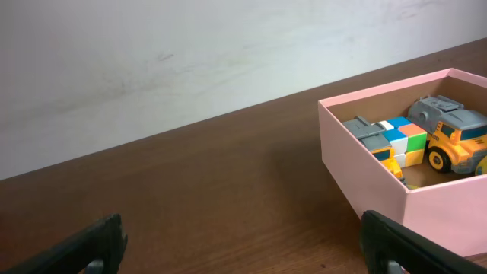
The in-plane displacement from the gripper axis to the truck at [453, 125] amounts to 24.5 cm to the right and 4.0 cm down.
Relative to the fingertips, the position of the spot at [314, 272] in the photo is lower.
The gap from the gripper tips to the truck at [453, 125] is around 31.4 cm.
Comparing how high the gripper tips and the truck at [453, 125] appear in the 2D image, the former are lower.
